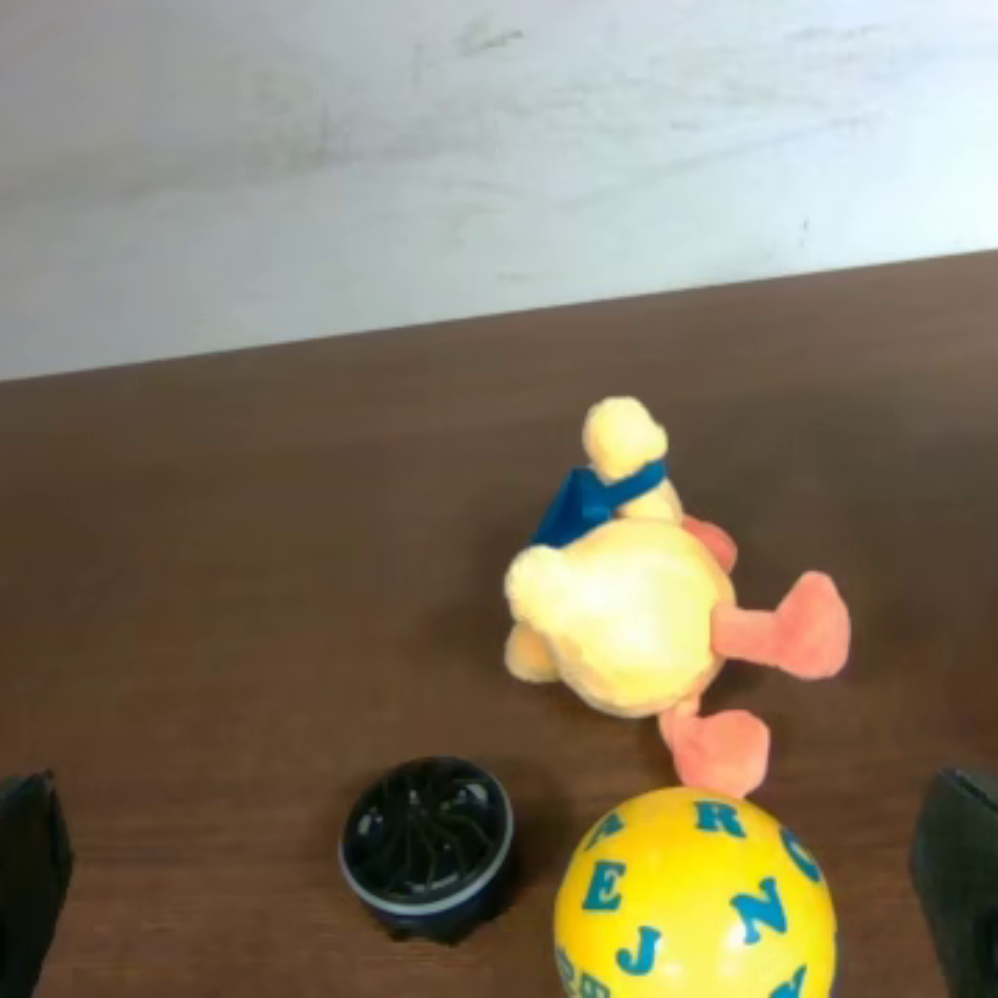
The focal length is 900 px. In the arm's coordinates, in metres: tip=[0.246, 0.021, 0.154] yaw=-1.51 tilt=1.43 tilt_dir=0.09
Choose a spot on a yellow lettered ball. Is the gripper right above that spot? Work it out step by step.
Yellow lettered ball: at (694, 902)
Where the gripper would land: below the image
Gap right in the image ≈ 0.029 m
Gap up in the image ≈ 0.059 m
Image right, in the arm's axes = (cos(yaw), sin(yaw)) = (cos(-1.51), sin(-1.51)) = (0.061, -0.998)
Image up, in the arm's axes = (-sin(yaw), cos(yaw)) = (0.998, 0.061)
Move = gap right × image right + gap up × image up = 0.029 × (0.061, -0.998) + 0.059 × (0.998, 0.061) = (0.061, -0.025) m
New position = tip + move = (0.246, 0.021) + (0.061, -0.025) = (0.307, -0.004) m
Length of the move = √(0.061² + (-0.025)²) = 0.066 m
Lined up (within 0.02 m)? 0.066 ≥ 0.02, so no
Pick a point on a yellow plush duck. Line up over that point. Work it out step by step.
Yellow plush duck: at (633, 625)
Where the gripper would land: below the image
Gap right in the image ≈ 0.025 m
Gap up in the image ≈ 0.154 m
Image right, in the arm's axes = (cos(yaw), sin(yaw)) = (cos(-1.51), sin(-1.51)) = (0.061, -0.998)
Image up, in the arm's axes = (-sin(yaw), cos(yaw)) = (0.998, 0.061)
Move = gap right × image right + gap up × image up = 0.025 × (0.061, -0.998) + 0.154 × (0.998, 0.061) = (0.155, -0.016) m
New position = tip + move = (0.246, 0.021) + (0.155, -0.016) = (0.401, 0.005) m
Length of the move = √(0.155² + (-0.016)²) = 0.156 m
Already lined up (within 0.02 m)? 0.156 ≥ 0.02, so no
